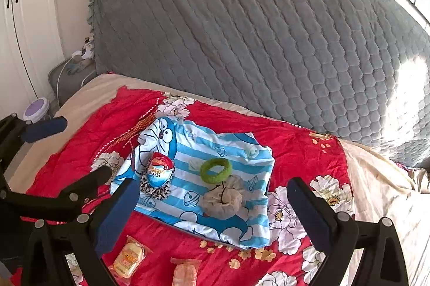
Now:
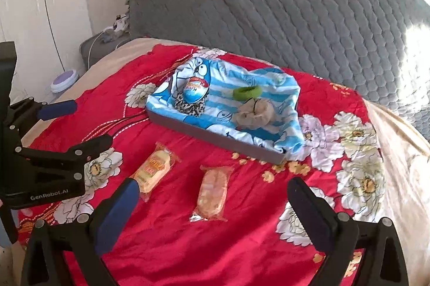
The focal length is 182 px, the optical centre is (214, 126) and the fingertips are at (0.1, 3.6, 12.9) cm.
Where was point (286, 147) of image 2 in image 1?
[252, 246]
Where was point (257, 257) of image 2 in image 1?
out of view
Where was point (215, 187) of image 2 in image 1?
[185, 281]
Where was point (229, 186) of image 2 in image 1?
[199, 275]
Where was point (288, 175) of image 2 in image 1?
[254, 262]
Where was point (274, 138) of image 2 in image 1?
[242, 227]
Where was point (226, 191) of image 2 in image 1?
[195, 283]
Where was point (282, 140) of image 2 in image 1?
[248, 238]
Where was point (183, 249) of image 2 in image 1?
out of view
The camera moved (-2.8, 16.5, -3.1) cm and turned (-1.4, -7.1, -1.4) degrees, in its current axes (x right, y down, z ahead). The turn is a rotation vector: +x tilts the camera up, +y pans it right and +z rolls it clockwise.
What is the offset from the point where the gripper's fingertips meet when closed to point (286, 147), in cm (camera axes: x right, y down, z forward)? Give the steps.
Same point in image 1: (252, 246)
Lens distortion: too large to triangulate
Depth ≈ 28.2 cm
Right of the camera ≈ 11.9 cm
Down from the camera ≈ 3.4 cm
From the fingertips = (right, down, depth) - fingertips = (11.9, 3.4, 28.2) - (0.1, 3.6, 12.9) = (11.8, -0.2, 15.3) cm
Between the fingers? no
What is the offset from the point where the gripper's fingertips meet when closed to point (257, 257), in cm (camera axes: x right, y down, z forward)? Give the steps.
Same point in image 1: out of view, so can't triangulate
Depth ≈ 20.6 cm
Right of the camera ≈ 6.2 cm
Down from the camera ≈ 18.8 cm
From the fingertips = (right, down, depth) - fingertips = (6.2, 18.8, 20.6) - (0.1, 3.6, 12.9) = (6.1, 15.2, 7.7) cm
Between the fingers? no
